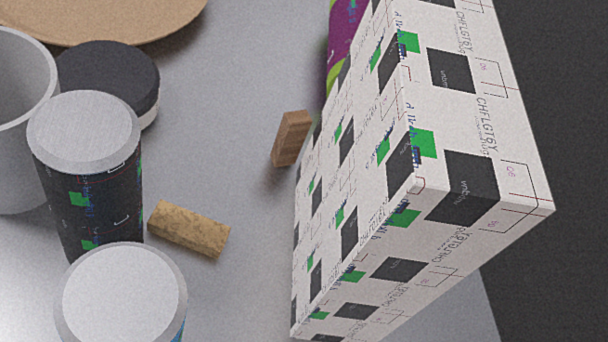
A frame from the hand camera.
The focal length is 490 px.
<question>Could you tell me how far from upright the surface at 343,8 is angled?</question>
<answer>39 degrees.</answer>
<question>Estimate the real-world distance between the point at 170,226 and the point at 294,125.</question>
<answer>12.0 centimetres.</answer>
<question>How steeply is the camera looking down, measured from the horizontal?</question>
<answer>51 degrees.</answer>
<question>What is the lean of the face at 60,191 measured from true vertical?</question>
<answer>0 degrees.</answer>
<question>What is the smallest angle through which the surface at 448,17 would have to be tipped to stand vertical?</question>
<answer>90 degrees.</answer>
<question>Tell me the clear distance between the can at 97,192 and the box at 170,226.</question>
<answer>0.4 centimetres.</answer>
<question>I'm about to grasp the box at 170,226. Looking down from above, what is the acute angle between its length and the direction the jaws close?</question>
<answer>20 degrees.</answer>
